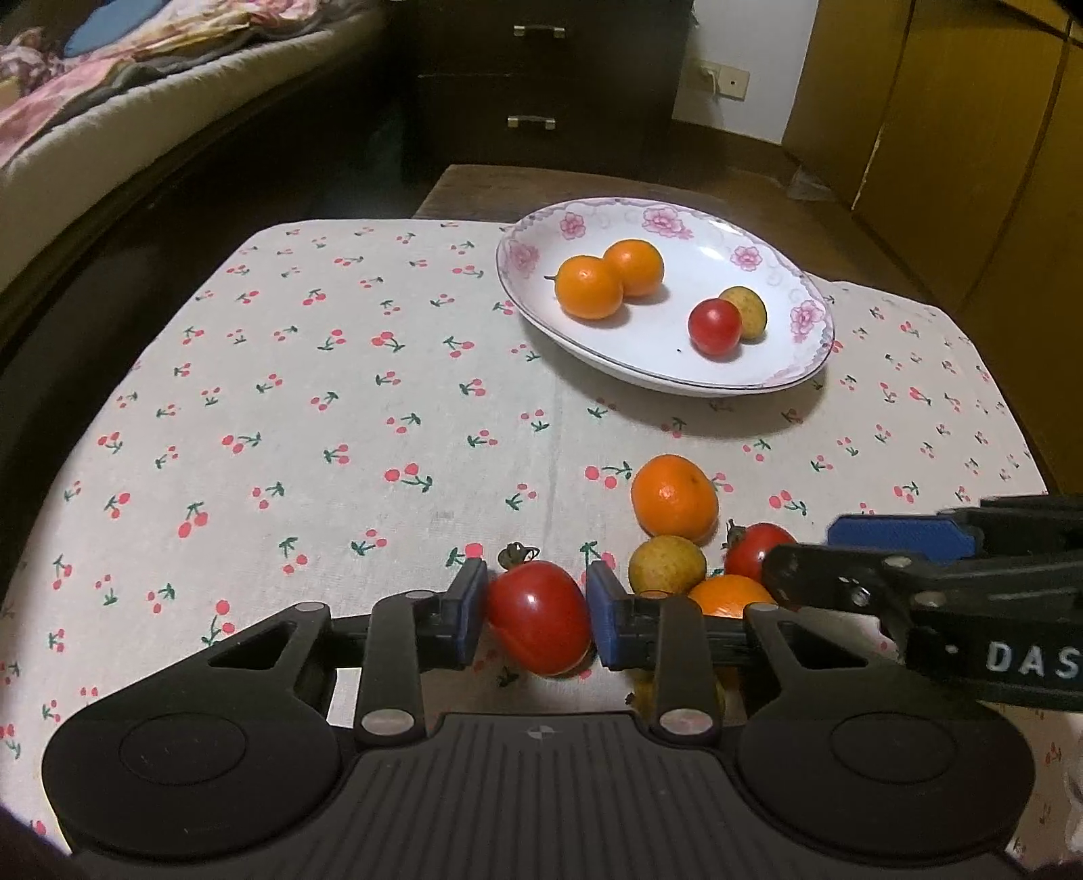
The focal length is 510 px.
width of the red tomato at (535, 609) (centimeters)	3
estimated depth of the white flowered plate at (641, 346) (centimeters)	25
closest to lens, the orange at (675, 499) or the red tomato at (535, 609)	red tomato
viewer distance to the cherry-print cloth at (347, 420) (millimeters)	211
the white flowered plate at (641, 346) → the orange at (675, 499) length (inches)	4
